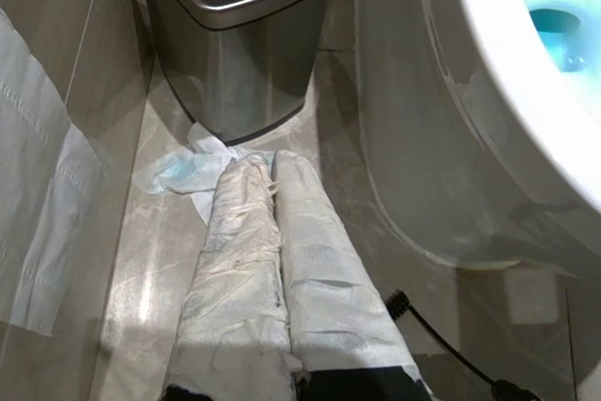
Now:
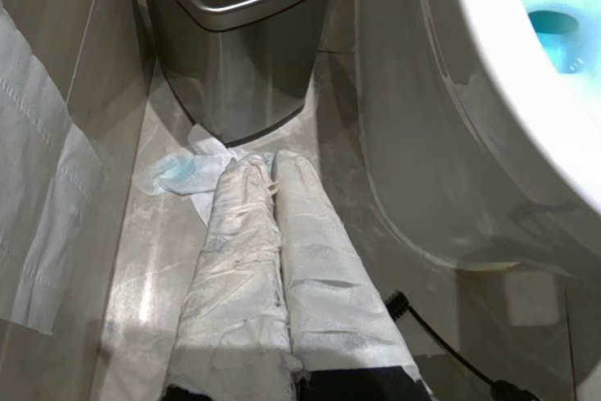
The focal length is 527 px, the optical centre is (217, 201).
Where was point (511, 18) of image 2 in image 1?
[513, 16]
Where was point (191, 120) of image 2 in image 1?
[191, 119]
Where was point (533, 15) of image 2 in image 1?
[534, 13]
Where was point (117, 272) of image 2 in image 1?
[117, 271]
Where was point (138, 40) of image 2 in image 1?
[138, 38]
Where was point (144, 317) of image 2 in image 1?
[144, 316]
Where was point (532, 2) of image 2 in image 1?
[533, 0]
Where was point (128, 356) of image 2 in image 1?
[128, 355]
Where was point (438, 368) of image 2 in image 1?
[439, 368]
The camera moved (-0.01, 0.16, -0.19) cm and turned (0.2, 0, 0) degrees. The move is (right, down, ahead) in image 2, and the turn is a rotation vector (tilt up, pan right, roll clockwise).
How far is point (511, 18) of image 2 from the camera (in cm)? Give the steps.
In image 1: (513, 16)
Lens distortion: small
Corrected for the turn = (513, 16) rotated by (-0.2, 0, 0) degrees = (513, 18)
Parallax in x = 513 - 511 = 2 px, too small to triangulate
Depth: about 36.2 cm
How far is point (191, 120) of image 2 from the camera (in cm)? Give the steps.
In image 1: (191, 119)
Lens distortion: small
Corrected for the turn = (191, 119) rotated by (-0.2, 0, 0) degrees = (191, 121)
Parallax in y = 121 - 120 = 1 px, too small to triangulate
Depth: about 80.8 cm
